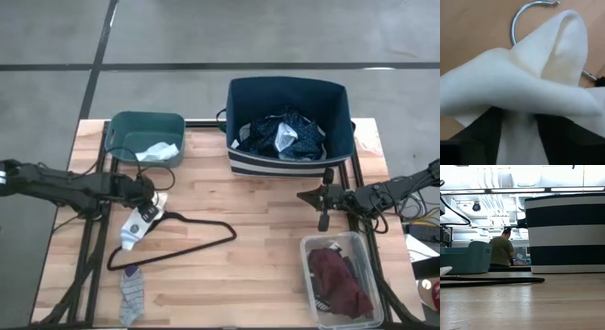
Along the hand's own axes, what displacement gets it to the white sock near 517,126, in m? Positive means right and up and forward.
(-0.001, -0.009, -0.008)

